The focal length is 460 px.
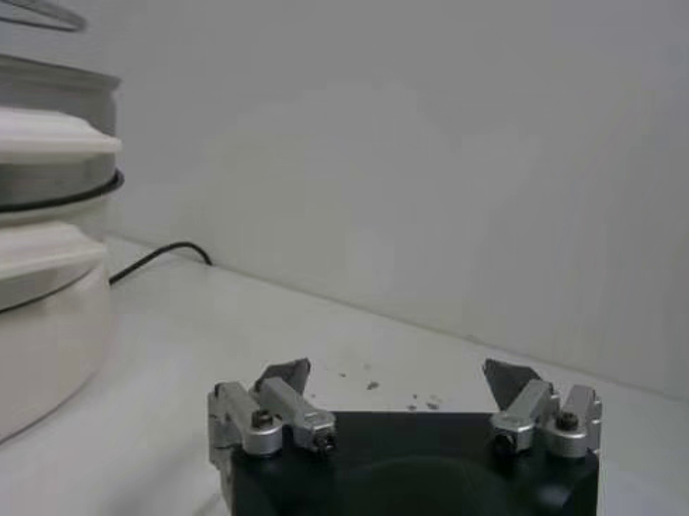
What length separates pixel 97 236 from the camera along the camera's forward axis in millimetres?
313

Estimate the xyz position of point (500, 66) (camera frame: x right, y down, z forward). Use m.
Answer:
(0.156, -0.191, 0.448)

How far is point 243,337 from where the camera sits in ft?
1.521

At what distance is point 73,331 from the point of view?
0.311 metres

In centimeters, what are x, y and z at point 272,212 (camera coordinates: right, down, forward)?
(-8.8, -5.7, 58.2)

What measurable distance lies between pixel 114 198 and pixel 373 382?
1.566 feet

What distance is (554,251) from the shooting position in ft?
1.537

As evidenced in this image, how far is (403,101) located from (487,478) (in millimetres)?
432

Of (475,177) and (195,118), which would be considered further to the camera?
(195,118)

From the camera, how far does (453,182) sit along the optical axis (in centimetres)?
49.1

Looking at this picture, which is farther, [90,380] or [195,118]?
[195,118]

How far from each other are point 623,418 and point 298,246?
399mm

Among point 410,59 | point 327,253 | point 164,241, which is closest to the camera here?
point 410,59

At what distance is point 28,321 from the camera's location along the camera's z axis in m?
0.277

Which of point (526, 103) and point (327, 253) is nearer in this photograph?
point (526, 103)

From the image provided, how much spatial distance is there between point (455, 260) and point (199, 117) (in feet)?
1.193

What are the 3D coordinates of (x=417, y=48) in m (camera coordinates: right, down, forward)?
(0.077, -0.218, 0.474)

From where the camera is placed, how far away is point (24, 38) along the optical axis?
665mm

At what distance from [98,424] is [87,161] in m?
0.177

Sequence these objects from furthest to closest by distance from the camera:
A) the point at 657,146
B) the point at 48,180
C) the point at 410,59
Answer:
the point at 410,59
the point at 657,146
the point at 48,180

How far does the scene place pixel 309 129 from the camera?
1.773 ft

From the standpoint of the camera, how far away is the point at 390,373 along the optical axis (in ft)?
1.428

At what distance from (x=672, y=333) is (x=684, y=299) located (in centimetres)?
3.7
